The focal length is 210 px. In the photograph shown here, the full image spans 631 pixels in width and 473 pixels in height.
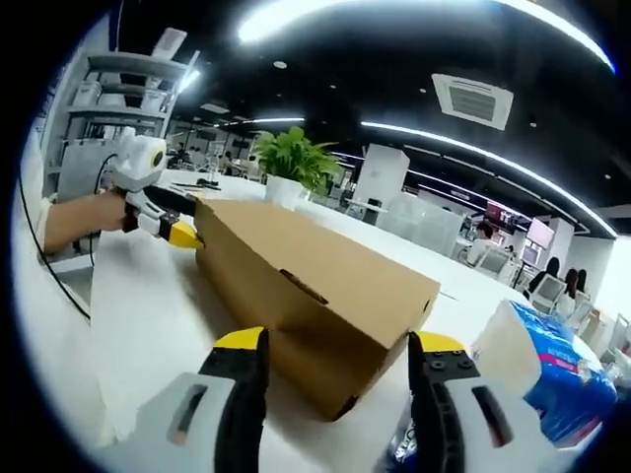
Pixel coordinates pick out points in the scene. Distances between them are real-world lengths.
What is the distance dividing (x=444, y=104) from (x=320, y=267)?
3015mm

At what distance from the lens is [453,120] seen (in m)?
2.458

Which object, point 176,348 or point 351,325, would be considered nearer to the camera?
point 351,325

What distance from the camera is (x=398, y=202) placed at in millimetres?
1221

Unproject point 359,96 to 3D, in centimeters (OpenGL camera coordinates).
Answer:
(45.2, 244.8, -287.5)

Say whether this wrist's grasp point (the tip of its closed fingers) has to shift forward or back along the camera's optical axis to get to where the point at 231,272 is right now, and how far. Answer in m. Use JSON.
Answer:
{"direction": "forward", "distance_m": 0.047}

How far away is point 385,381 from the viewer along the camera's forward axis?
0.163m

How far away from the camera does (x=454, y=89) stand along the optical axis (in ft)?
5.189

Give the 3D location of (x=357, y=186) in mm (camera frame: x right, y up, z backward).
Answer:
(678, 1472, -5531)

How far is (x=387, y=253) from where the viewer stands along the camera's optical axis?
2.140 feet

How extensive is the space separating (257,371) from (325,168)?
0.795m

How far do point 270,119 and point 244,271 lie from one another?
5804 mm

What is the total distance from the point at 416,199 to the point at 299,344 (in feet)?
4.022

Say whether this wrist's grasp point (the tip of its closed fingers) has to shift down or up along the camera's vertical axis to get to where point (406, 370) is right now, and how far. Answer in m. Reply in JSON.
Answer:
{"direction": "down", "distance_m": 0.086}

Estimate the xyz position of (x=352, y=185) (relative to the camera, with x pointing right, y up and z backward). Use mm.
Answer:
(547, 1510, -5578)

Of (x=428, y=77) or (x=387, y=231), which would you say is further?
(x=428, y=77)

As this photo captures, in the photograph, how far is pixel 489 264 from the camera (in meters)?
2.018

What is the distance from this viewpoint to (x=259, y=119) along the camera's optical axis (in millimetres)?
4736

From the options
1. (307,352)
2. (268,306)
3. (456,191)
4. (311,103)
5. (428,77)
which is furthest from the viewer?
(456,191)

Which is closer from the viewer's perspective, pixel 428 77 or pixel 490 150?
pixel 428 77

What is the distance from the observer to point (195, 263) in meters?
0.253

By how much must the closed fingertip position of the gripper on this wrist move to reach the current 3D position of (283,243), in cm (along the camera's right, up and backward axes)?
(-5.5, 5.2, -5.2)

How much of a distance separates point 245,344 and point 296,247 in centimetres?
10.4

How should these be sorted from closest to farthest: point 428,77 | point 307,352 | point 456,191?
1. point 307,352
2. point 428,77
3. point 456,191

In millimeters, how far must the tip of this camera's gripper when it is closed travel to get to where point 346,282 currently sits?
29

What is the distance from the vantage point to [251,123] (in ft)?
15.695

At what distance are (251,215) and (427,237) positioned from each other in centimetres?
107.0
